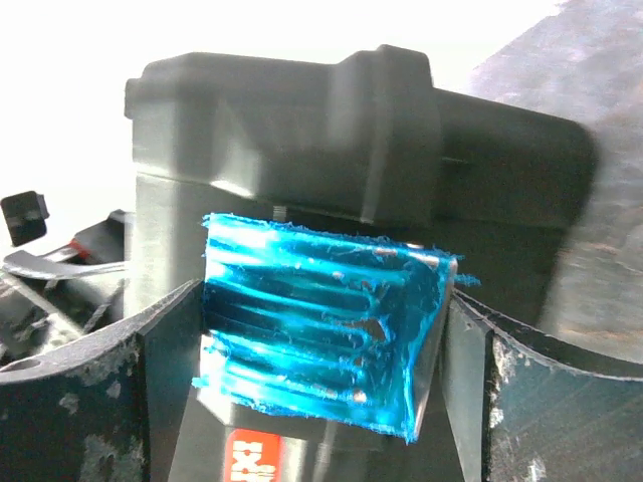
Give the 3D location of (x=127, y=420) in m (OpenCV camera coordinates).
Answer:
(-0.044, 0.040, 0.088)

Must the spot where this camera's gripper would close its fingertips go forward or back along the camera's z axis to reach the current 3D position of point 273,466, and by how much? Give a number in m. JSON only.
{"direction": "forward", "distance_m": 0.035}

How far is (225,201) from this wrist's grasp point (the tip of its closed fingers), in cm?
4.9

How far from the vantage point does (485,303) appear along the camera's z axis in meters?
0.180

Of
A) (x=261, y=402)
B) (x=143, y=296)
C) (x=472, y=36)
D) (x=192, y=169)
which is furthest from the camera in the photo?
(x=472, y=36)

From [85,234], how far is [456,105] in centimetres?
32.1

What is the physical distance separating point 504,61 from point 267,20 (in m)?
0.230

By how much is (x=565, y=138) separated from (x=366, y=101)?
9.0cm

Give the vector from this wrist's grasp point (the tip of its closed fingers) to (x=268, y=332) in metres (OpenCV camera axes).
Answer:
(-0.015, 0.013, -0.018)

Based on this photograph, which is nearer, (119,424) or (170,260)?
(119,424)

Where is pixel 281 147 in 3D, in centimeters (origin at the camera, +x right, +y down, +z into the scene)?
(-1.4, -3.4, 14.1)

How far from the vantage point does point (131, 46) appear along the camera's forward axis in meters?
0.490

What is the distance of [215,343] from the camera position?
0.136 metres

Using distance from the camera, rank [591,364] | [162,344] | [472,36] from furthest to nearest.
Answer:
[472,36] → [162,344] → [591,364]

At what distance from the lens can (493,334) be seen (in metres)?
0.093

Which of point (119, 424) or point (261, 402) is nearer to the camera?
point (119, 424)

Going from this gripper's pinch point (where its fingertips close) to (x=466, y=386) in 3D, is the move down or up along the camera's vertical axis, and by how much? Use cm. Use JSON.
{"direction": "down", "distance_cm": 2.3}

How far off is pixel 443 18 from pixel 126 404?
0.353 metres

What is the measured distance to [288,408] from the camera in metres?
0.128

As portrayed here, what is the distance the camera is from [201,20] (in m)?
0.422

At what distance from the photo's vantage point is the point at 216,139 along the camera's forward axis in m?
0.146

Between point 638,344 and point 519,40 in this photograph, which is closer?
point 638,344

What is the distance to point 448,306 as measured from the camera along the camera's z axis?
122 mm

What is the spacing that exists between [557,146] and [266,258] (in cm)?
12.8

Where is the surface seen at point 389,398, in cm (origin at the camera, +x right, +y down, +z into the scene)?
(2.2, 4.9, 12.4)

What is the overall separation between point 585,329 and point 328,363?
5.21 inches

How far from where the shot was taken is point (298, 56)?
45.0cm
